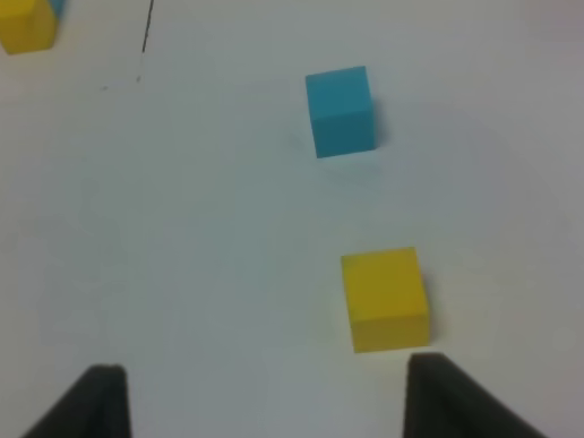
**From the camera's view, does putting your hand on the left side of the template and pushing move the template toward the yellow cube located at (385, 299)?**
yes

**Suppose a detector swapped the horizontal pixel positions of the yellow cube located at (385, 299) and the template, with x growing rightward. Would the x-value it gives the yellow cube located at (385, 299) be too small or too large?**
too small

